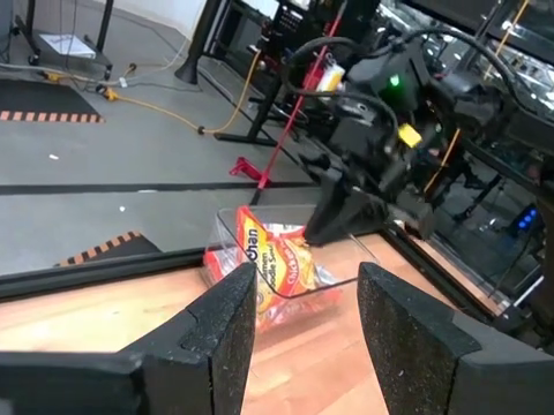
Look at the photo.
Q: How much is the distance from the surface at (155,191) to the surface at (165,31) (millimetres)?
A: 2706mm
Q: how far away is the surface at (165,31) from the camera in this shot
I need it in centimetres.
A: 396.8cm
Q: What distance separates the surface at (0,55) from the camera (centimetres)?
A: 226.6cm
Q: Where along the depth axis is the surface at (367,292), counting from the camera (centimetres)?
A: 9.6cm
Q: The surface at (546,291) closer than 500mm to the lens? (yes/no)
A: no
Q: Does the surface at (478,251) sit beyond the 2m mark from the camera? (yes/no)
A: yes
